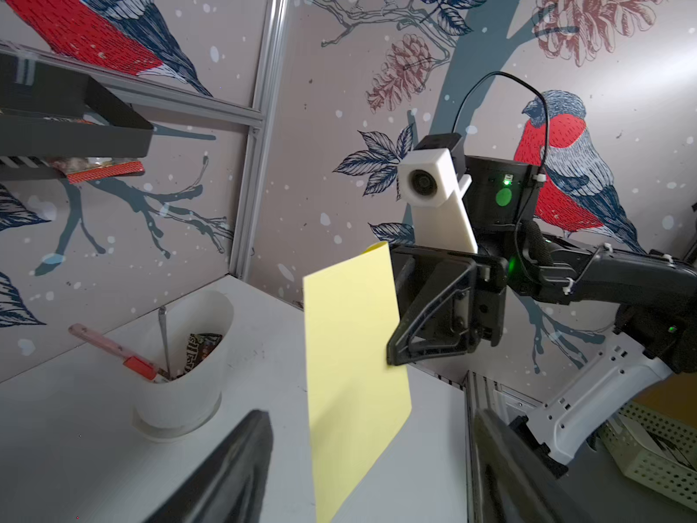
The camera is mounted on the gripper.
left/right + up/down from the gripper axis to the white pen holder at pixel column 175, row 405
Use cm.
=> 27.2 cm left, 26.3 cm down
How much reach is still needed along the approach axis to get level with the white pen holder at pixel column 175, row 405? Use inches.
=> 8.2 in
